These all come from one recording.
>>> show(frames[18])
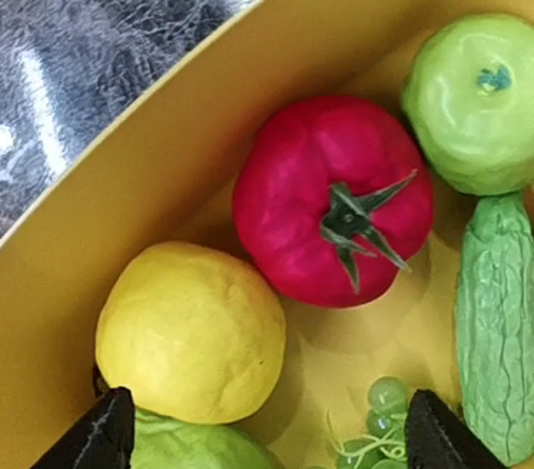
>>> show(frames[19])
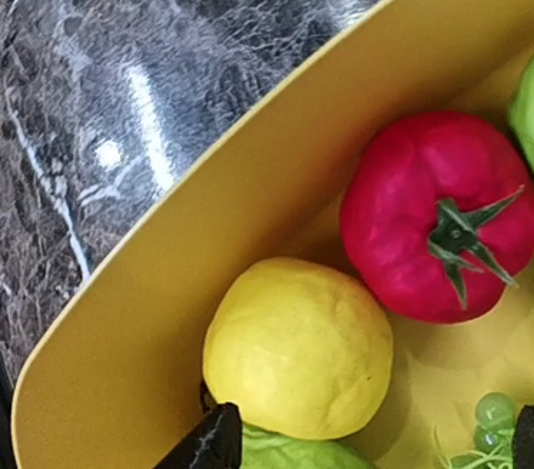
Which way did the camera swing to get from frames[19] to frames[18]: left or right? right
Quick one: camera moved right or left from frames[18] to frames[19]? left
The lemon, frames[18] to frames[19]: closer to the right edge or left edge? right edge
